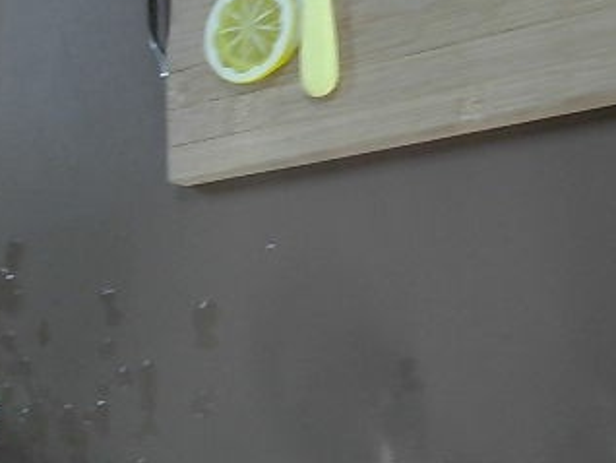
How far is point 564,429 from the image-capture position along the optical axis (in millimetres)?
405

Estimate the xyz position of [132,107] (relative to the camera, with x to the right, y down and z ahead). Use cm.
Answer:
(-10.8, -7.7, 56.0)

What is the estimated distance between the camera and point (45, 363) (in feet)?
1.883

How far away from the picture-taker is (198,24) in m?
0.517

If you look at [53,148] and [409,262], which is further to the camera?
[53,148]

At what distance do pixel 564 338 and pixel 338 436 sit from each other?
0.423 ft

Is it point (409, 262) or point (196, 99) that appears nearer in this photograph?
point (409, 262)

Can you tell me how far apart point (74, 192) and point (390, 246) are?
0.226m

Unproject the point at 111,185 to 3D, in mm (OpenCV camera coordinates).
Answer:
(-121, -29, 561)

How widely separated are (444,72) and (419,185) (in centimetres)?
5.9

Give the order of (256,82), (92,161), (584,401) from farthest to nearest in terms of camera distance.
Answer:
(92,161)
(256,82)
(584,401)

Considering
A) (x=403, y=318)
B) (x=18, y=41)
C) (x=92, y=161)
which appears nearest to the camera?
(x=403, y=318)

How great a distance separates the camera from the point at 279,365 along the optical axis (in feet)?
1.595

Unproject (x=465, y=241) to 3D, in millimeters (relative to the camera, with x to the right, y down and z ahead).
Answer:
(78, 5, 438)

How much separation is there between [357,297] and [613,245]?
133 mm

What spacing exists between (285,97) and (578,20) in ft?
0.523

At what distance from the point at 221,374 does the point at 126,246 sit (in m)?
0.104

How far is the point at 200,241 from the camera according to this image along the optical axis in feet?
1.711

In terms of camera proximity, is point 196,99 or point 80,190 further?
point 80,190

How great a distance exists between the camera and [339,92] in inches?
18.31

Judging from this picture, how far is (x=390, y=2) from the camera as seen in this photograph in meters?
0.455

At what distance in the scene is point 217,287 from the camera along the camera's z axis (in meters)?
0.513

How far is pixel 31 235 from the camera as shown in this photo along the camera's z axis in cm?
59.2
